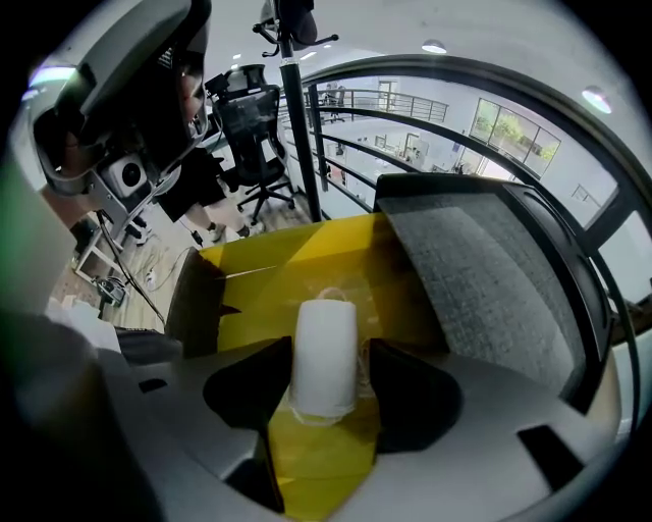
Distance, the spot at pixel (x=238, y=222) to the black office chair near (x=250, y=128) in centimeters? A rough figure will do. Reply in plain English. Answer: Around 68 centimetres.
Camera distance of the spot at pixel (x=316, y=387) in centimeters? A rough figure will do. Reply in plain English. Answer: About 7 centimetres from the camera.
Let me check the distance from the spot at pixel (x=270, y=190) to the spot at pixel (x=328, y=330). (Unit: centimeters) A rough figure will do. Reply in plain English. Answer: Looks like 164 centimetres.
Guess how far the spot at pixel (x=236, y=154) is from the lens. (Unit: centimeters) A rough figure will do. Reply in plain English. Answer: 83 centimetres.
From the spot at pixel (x=236, y=154), how far is the spot at pixel (x=331, y=375) in centimeters? A rough figure will do. Reply in plain English. Answer: Somewhere around 128 centimetres.
Estimate, in the real 3D scene, the distance from the spot at pixel (x=316, y=387) to the spot at pixel (x=289, y=212). (Unit: centimeters) A rough figure will do. Reply in plain English. Answer: Estimated: 158 centimetres.
Find the distance between the black office chair near (x=250, y=128) and the camera. (Unit: centimeters) A rough figure will do. Reply in plain English. Answer: The camera is 74 centimetres from the black office chair near (x=250, y=128).
Out of the spot at pixel (x=328, y=330) and the spot at pixel (x=289, y=212), which is closer in? Reply in plain English. Answer: The nearer one is the spot at pixel (x=328, y=330).
